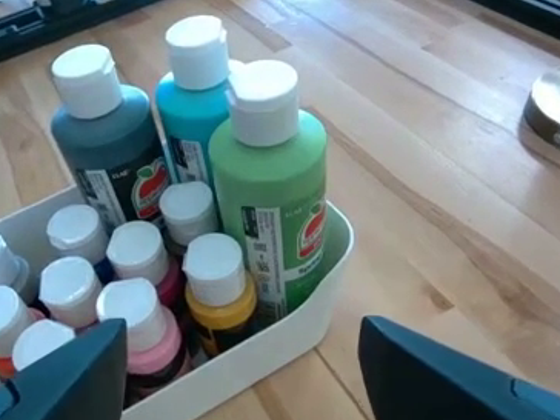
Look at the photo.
Relative to the gripper, how far over to the left or right is the bottles at [179, 216]? Measure in mm. No need to be exact. Format: JSON Positive means left. Answer: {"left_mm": 25}
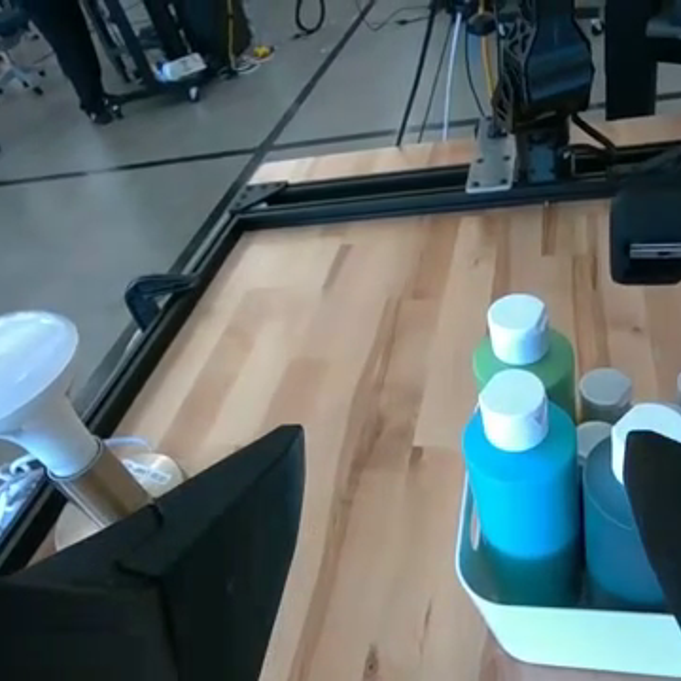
Relative to the gripper, how far over to the left or right is the teal bottle at [521, 477]? Measure in mm. No need to be exact. Format: JSON Count left as positive. Answer: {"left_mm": -35}
